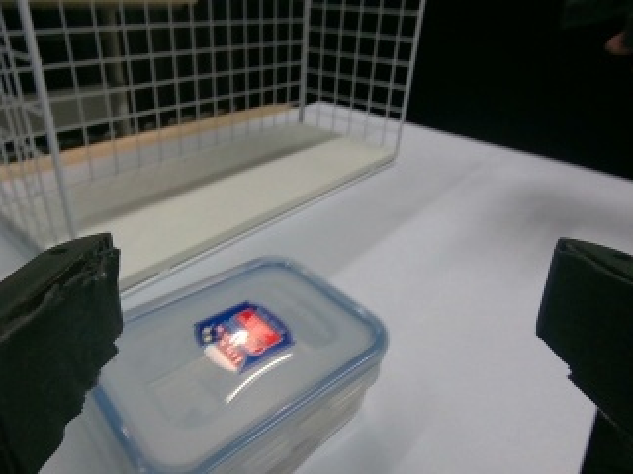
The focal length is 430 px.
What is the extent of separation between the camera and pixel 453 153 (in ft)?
1.94

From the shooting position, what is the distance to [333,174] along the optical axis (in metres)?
0.45

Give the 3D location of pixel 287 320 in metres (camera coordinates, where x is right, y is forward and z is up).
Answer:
(-0.014, 0.200, -0.039)

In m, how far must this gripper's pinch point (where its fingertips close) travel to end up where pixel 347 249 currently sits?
0.24

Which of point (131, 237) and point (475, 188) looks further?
point (475, 188)

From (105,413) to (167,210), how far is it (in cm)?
23.3

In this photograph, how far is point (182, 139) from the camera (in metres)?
0.51

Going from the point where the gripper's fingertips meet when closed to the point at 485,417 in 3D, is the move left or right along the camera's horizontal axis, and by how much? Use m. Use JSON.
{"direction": "right", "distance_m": 0.085}

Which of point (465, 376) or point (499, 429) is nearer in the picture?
point (499, 429)

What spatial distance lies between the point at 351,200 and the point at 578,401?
0.840 feet

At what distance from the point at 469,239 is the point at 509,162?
23.8 centimetres

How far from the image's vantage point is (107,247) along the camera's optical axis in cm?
8.3

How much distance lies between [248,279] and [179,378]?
0.07 m

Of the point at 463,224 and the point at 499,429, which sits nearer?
the point at 499,429

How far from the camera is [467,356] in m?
0.26

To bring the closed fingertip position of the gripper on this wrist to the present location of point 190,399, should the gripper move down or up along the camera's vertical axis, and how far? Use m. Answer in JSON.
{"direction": "down", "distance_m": 0.053}

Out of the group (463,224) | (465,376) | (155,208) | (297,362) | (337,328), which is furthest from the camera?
(463,224)

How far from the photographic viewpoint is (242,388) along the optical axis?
0.536 ft

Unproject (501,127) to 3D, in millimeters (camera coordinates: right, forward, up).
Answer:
(289, 691, 172)

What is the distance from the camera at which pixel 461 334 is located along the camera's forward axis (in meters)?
0.28

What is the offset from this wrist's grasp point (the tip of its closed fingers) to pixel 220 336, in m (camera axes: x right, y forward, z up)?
(-0.044, 0.071, -0.036)

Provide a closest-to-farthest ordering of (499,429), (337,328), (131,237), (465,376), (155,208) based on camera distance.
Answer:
(337,328) → (499,429) → (465,376) → (131,237) → (155,208)

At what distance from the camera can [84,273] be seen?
7.4cm

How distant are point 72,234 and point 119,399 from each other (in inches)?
7.46

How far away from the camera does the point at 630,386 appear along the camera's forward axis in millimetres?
73

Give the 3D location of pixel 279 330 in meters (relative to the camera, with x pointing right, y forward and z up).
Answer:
(-0.017, 0.193, -0.042)

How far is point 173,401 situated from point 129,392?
0.02m
